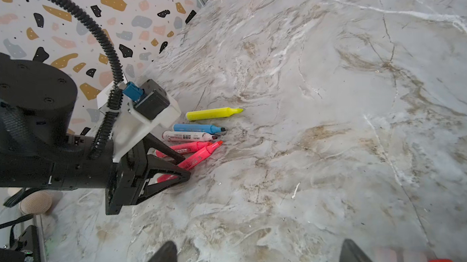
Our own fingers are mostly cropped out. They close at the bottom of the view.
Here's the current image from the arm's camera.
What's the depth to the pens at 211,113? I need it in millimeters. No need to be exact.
It's about 390 mm away.
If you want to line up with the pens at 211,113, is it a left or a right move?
The answer is left.
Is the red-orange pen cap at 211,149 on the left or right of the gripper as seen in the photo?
Easy: left.
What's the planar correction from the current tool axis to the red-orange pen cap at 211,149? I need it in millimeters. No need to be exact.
Move the gripper 76 mm left and 101 mm down.
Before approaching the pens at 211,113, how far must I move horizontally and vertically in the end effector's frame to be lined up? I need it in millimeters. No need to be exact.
The alignment correction needed for the pens at 211,113 in the end effector's frame is 84 mm left and 72 mm down.
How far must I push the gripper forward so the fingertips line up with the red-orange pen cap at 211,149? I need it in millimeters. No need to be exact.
The red-orange pen cap at 211,149: 233 mm.
